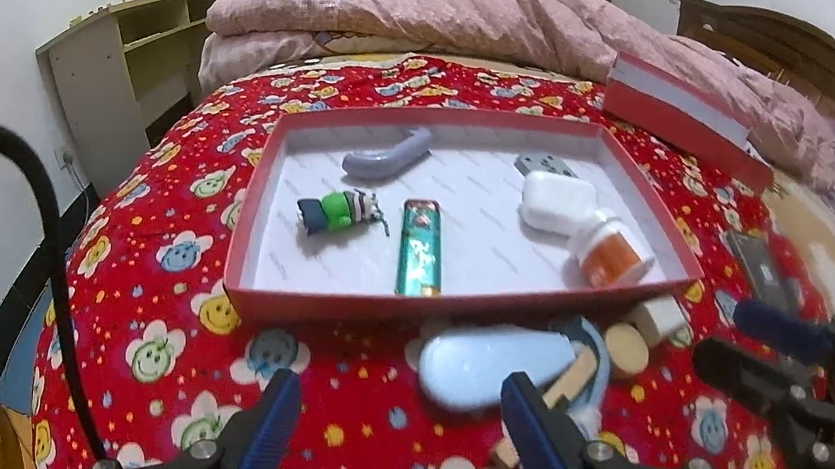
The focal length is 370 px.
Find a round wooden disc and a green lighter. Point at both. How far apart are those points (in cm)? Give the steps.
Round wooden disc: at (626, 343), depth ≈ 17.2 cm
Green lighter: at (419, 265), depth ≈ 19.8 cm
Difference in the image plane ≈ 12.1 cm
Depth difference = 19.8 − 17.2 = 2.6 cm
Distance = √(difference in the image plane² + depth difference²) = √(12.1² + 2.6²) = 12.4 cm
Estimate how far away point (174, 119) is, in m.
1.629
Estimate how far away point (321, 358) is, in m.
0.177
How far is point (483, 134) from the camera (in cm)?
28.6
